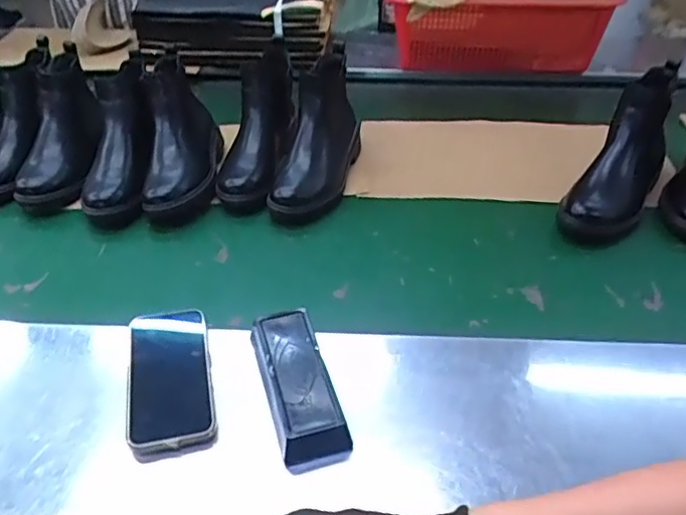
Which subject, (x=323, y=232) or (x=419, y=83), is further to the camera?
(x=419, y=83)

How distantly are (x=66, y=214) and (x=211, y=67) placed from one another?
1.587 feet

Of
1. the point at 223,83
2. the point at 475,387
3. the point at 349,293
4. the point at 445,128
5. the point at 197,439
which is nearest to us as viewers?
the point at 197,439

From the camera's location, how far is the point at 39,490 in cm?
52.1

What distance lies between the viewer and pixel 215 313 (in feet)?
2.36

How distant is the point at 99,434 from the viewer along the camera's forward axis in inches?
22.55

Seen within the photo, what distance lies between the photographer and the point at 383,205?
883 millimetres

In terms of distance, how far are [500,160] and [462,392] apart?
62.8 centimetres

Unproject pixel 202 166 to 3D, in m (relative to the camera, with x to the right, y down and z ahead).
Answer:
(-0.211, -0.137, 0.899)

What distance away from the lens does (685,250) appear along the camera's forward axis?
0.82m

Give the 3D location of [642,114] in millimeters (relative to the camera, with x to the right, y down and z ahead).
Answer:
(431, -207, 860)

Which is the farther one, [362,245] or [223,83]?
[223,83]

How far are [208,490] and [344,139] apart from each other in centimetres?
55.0

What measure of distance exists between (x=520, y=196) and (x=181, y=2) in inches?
31.92

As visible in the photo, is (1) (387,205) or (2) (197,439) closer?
(2) (197,439)

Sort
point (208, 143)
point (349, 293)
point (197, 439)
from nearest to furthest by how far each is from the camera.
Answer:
point (197, 439) < point (349, 293) < point (208, 143)

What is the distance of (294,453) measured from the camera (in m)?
0.54

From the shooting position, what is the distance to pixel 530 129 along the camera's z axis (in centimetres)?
106.6

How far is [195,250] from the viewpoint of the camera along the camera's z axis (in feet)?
2.66

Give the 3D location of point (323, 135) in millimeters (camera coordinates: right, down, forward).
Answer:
(-28, -174, 852)

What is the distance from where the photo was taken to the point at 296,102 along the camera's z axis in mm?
881

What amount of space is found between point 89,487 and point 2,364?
0.19 m

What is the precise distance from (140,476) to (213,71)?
888mm
